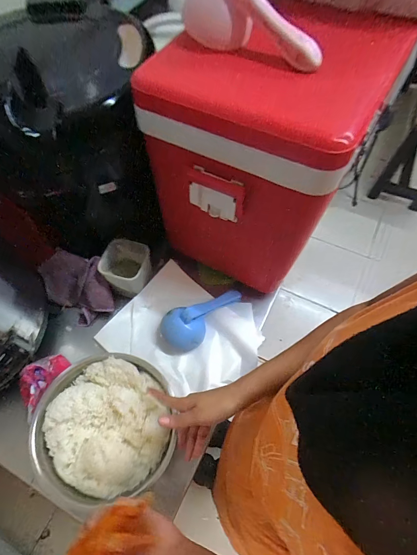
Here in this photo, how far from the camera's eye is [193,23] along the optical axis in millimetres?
461

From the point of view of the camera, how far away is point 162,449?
444 millimetres

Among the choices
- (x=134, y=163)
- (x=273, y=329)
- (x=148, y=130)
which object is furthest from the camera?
(x=273, y=329)

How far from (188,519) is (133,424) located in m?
0.863

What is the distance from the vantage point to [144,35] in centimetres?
54.2

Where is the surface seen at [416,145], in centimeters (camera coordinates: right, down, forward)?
(108.0, -67.5, 174.6)

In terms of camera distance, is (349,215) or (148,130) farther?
(349,215)

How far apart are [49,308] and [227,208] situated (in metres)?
0.454

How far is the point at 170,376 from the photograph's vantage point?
0.569 meters

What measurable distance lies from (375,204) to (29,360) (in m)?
1.912

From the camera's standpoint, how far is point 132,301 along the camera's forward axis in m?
0.628

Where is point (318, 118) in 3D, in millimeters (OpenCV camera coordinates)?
(201, -290, 612)

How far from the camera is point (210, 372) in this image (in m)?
0.584

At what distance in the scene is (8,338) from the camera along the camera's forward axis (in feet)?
1.556

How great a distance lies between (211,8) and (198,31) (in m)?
0.065

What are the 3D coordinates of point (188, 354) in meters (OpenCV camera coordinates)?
(-0.046, 0.165, 0.602)

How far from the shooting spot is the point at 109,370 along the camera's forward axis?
48.3 centimetres

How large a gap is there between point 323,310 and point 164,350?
1.089 m

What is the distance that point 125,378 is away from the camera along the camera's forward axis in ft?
1.579

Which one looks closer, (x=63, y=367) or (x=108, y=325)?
(x=63, y=367)

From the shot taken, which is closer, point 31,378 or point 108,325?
point 31,378

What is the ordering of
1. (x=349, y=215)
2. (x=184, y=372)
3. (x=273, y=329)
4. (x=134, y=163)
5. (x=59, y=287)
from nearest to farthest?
(x=134, y=163), (x=184, y=372), (x=59, y=287), (x=273, y=329), (x=349, y=215)

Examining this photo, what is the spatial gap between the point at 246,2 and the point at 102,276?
470 millimetres
